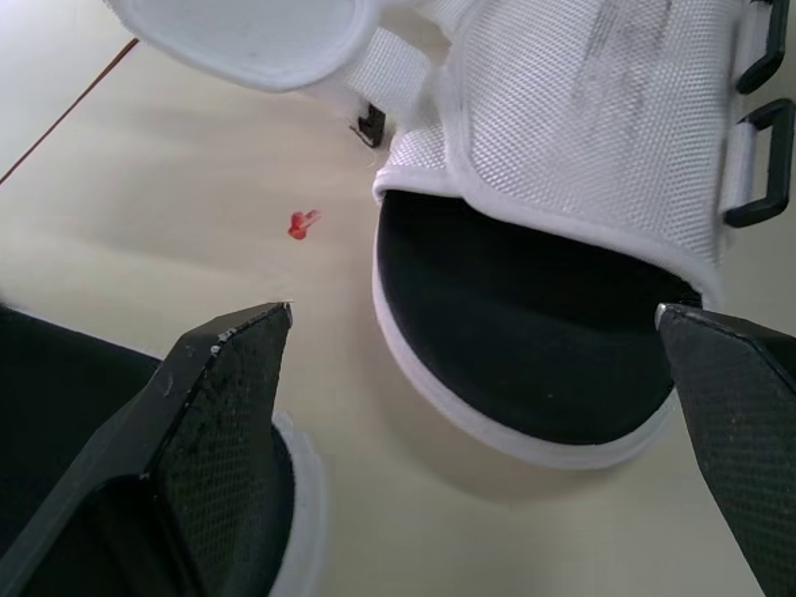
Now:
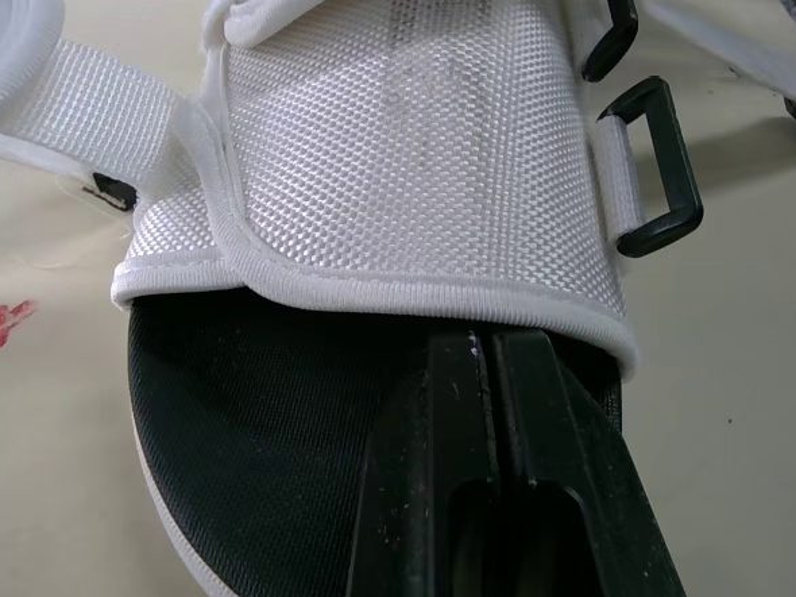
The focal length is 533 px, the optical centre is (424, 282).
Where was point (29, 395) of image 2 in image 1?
[324, 268]
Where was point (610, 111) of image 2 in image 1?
[747, 119]
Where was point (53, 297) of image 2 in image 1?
[331, 209]
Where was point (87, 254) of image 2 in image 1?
[349, 182]
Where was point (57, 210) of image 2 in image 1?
[325, 149]
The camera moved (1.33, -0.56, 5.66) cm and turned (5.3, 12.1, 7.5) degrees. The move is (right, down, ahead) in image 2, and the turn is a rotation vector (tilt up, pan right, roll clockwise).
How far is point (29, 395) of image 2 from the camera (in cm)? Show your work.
Match in image 1: (324, 268)
Lens distortion: too large to triangulate
Estimated depth ≈ 10.8 cm
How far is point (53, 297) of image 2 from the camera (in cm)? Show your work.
Match in image 1: (331, 209)
Lens distortion: small
With the camera's turn undone = (331, 209) rotated by (-5.3, -12.1, -7.5) degrees = (204, 277)
Shift in x = 204 − 53 = 151 px
Pixels from centre = 204 − 424 = -220 px
Depth = (focal length × move right − pixels from centre × move ahead) ÷ shift = (533 × 1.33 − (-220) × 5.66) ÷ 151 = (708.89 − (-1245.2)) ÷ 151 = 1954.09 ÷ 151 = 12.9 cm
